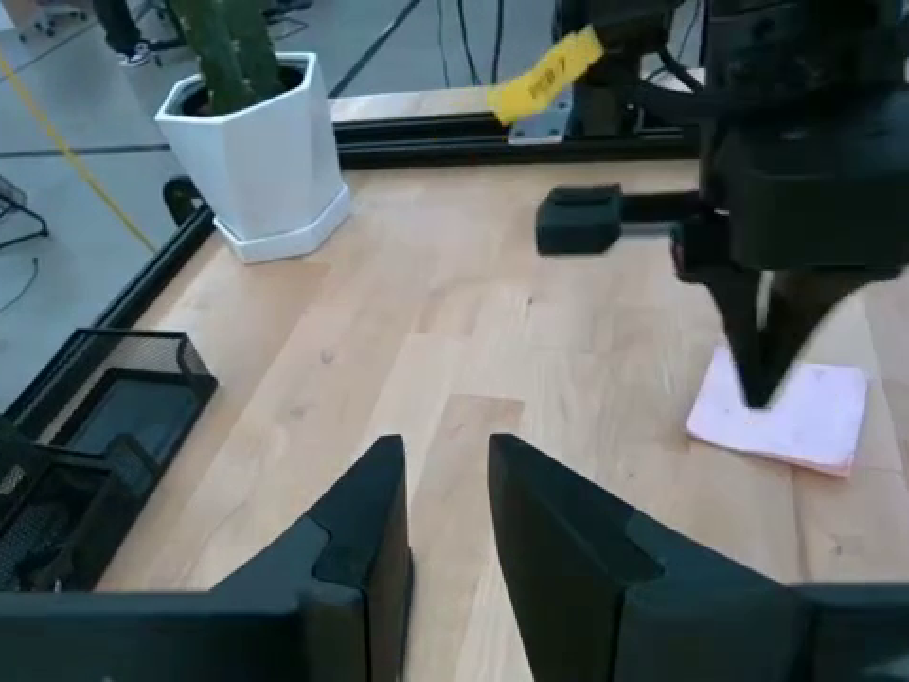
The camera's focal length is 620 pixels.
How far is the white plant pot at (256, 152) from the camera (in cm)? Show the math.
Real size ≈ 12.4 cm
Opposite edges: (192, 179), (333, 143)
Size in the image = √((333 - 192)² + (179 - 143)²) = 146 px
Distance from the camera = focal length · real size / size in the image = 620 · 12.4 / 146 = 52.7 cm
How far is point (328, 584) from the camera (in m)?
0.06
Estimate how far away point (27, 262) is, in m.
2.55
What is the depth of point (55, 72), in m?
4.57
